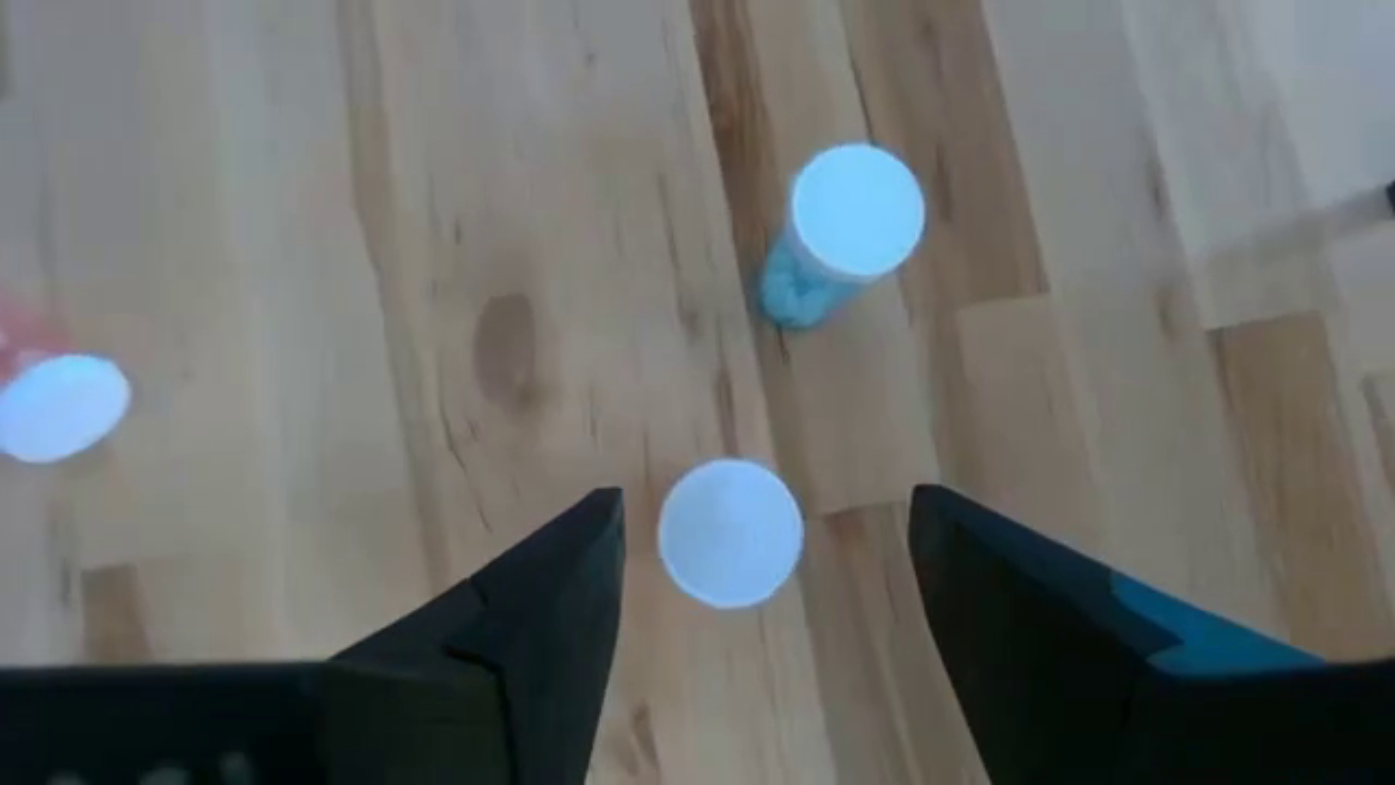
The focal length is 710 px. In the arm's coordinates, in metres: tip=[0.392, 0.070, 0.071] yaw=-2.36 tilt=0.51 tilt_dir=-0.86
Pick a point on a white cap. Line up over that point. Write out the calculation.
White cap: at (729, 515)
Where the gripper would land: (764, 511)
Gap right in the image ≈ -0.006 m
Gap up in the image ≈ -0.001 m
Image right, in the arm's axes = (cos(yaw), sin(yaw)) = (cos(-2.36), sin(-2.36)) = (-0.710, -0.704)
Image up, in the arm's axes = (-sin(yaw), cos(yaw)) = (0.704, -0.710)
Move = gap right × image right + gap up × image up = -0.006 × (-0.710, -0.704) + (-0.001) × (0.704, -0.710) = (0.004, 0.005) m
Target = tip + move = (0.392, 0.070) + (0.004, 0.005) = (0.396, 0.075) m
Distance to move = √(0.004² + 0.005²) = 0.006 m
Lined up to begin with (within 0.02 m)? 0.006 < 0.02, so yes
